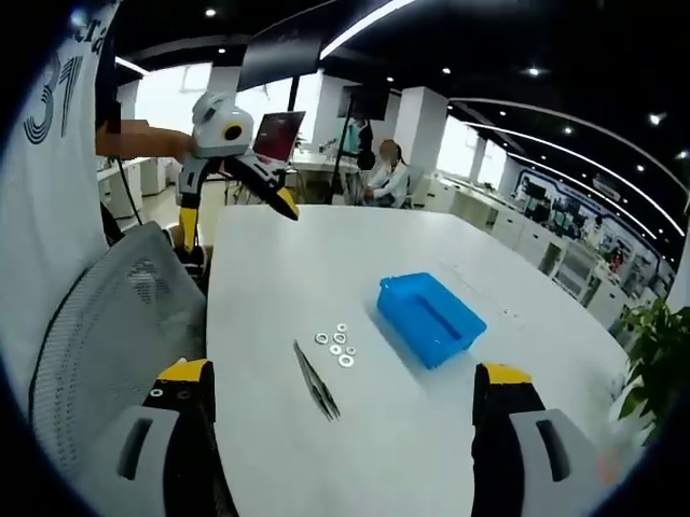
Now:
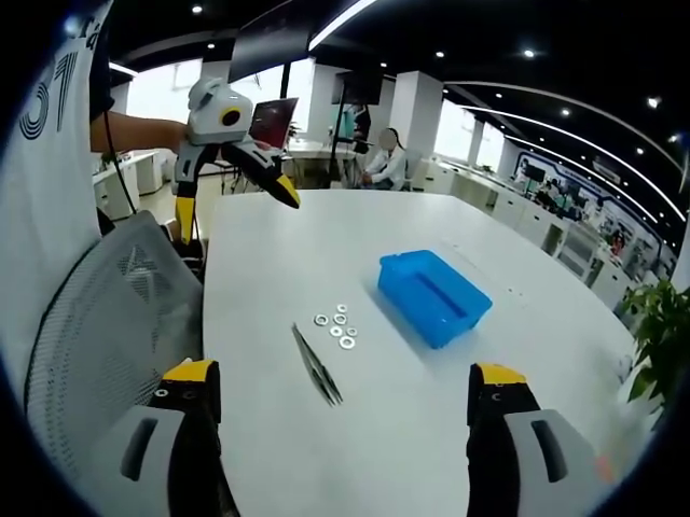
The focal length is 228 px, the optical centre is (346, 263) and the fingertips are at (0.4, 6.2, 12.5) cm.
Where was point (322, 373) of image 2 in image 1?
[322, 390]
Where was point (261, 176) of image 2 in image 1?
[262, 188]
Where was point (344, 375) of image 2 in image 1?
[343, 392]
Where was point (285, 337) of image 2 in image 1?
[286, 354]
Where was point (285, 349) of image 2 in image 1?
[285, 365]
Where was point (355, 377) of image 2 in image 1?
[353, 394]
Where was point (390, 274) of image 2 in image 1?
[390, 295]
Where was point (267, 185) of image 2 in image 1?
[269, 198]
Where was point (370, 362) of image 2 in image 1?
[368, 381]
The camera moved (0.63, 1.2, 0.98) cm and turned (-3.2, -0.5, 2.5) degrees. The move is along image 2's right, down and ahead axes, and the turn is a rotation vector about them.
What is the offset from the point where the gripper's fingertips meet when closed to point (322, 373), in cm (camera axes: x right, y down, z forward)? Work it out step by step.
In image 1: (322, 390)
Lens distortion: too large to triangulate
Depth ≈ 23.7 cm
Right of the camera ≈ -2.7 cm
Down from the camera ≈ 12.5 cm
Offset = (right, down, depth) - fingertips = (-2.7, 12.5, 23.7) - (0.4, 6.2, 12.5) = (-3.1, 6.3, 11.2) cm
Would closing now pinch that exact spot? no
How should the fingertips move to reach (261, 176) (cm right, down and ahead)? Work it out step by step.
In image 1: (262, 188)
Lens distortion: small
With the camera's turn undone = (262, 188) rotated by (3.2, 0.5, -2.5) degrees = (259, 178)
Disparity in x = 259 - 261 = -2 px, too small to triangulate
Depth ≈ 26.6 cm
Right of the camera ≈ -11.1 cm
Down from the camera ≈ -11.4 cm
Offset = (right, down, depth) - fingertips = (-11.1, -11.4, 26.6) - (0.4, 6.2, 12.5) = (-11.5, -17.6, 14.1) cm
Would closing now pinch that exact spot? no
